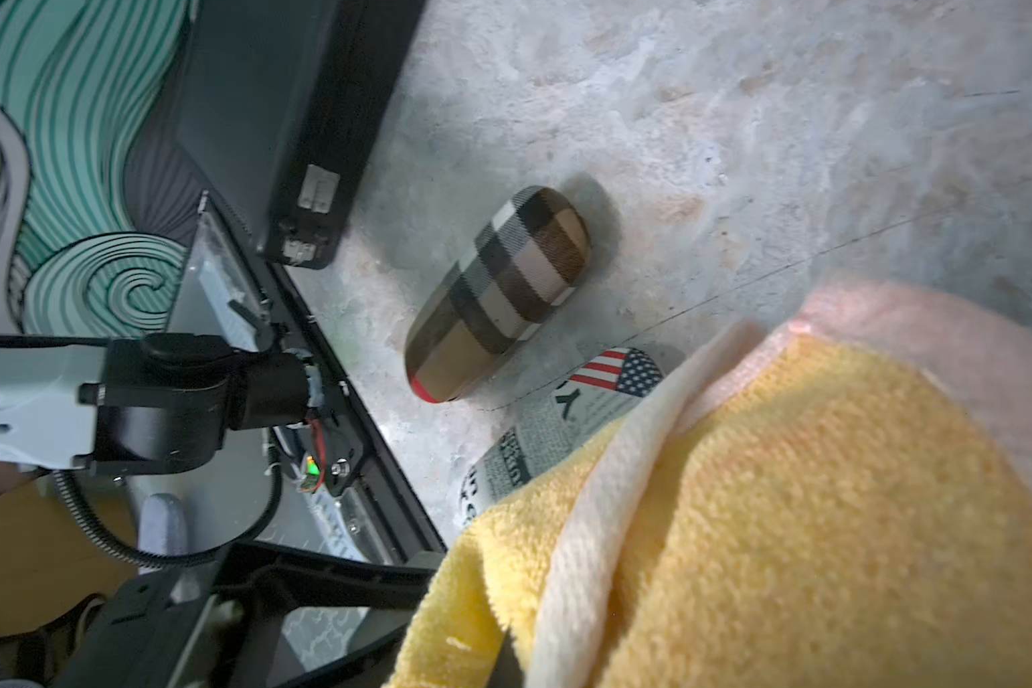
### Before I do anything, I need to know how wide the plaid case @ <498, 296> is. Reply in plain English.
6.1 cm

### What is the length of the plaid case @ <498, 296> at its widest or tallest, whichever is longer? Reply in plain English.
That's around 15.5 cm.

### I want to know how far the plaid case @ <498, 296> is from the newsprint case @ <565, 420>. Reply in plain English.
I get 7.9 cm.

